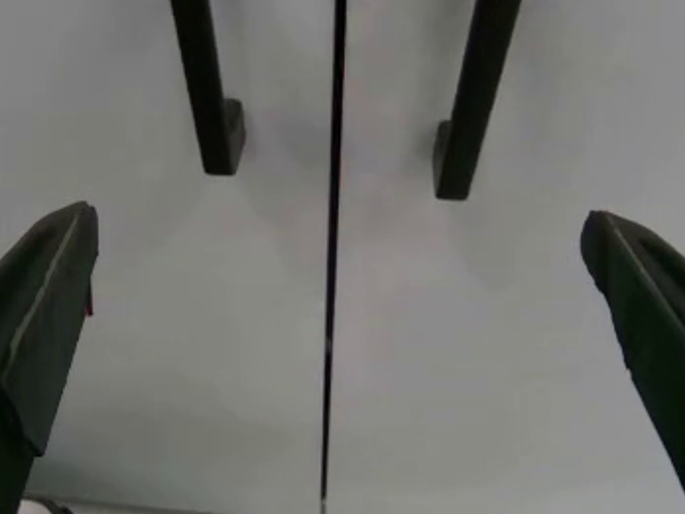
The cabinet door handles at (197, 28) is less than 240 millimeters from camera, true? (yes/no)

yes

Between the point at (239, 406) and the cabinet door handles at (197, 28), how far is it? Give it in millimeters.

264 millimeters

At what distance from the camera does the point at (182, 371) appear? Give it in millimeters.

363 millimeters

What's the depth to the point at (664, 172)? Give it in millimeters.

230 millimeters

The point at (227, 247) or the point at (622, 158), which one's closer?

the point at (622, 158)

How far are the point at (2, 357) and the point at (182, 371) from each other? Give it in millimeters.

289 millimeters

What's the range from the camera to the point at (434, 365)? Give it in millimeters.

337 millimeters

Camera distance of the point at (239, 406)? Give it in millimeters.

391 millimeters

